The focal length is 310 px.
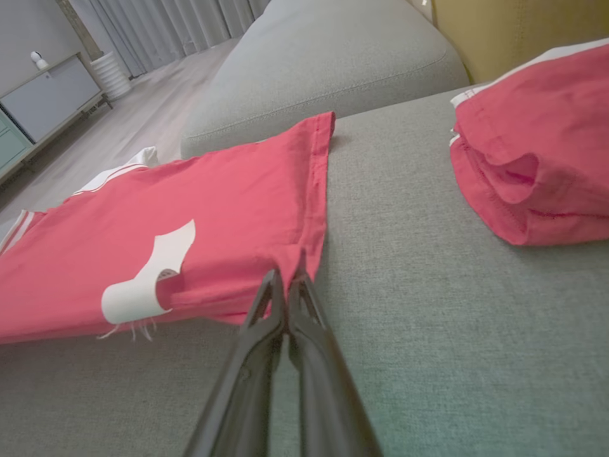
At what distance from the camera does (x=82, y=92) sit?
249.2 centimetres

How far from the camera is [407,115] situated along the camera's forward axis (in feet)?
1.10

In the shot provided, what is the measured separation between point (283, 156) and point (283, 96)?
331 mm

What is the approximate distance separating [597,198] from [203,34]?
404.8 cm

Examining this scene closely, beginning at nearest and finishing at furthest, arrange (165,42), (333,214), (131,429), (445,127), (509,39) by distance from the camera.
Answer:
(131,429) < (333,214) < (445,127) < (509,39) < (165,42)

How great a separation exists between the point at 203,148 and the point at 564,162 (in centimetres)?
57.0

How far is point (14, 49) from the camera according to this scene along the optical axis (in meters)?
2.32

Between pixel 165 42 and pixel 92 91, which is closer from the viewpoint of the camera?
pixel 92 91

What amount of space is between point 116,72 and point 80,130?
750 millimetres

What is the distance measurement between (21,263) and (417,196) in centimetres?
36.8

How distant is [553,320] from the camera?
0.15 metres

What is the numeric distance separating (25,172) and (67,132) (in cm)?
65.9

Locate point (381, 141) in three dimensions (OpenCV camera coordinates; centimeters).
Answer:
(7.1, -8.0, 30.3)

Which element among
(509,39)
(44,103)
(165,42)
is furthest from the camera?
(165,42)

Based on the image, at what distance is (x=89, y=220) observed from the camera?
0.33m

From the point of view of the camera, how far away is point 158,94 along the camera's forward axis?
2.59 metres

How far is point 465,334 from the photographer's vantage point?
0.507ft

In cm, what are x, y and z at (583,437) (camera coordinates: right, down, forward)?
(10.9, 8.1, 11.7)

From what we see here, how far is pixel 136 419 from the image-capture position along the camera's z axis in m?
0.17

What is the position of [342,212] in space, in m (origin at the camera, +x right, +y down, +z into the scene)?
(0.028, -0.011, 0.238)

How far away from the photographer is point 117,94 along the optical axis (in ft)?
9.82

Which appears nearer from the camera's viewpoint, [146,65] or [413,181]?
[413,181]
